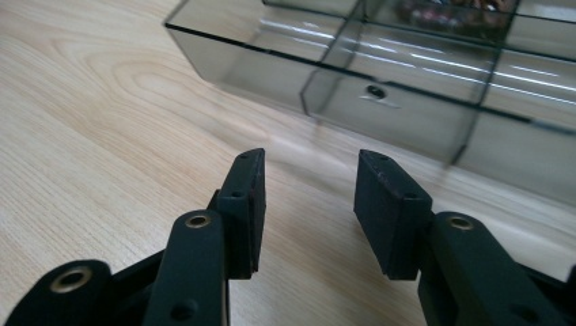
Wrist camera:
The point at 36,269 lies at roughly fourteen centimetres from the camera.
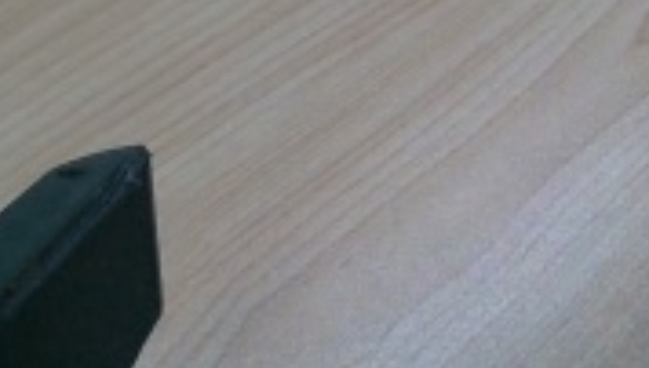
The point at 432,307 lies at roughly fourteen centimetres from the camera.
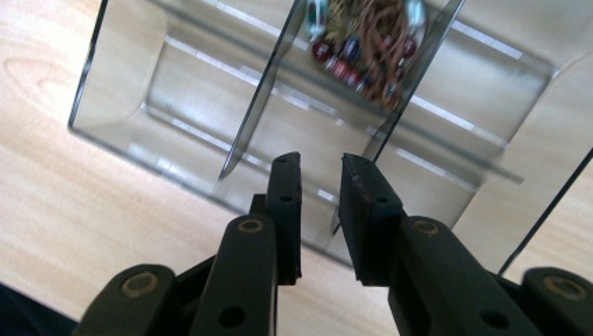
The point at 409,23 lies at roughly fourteen centimetres from the camera.
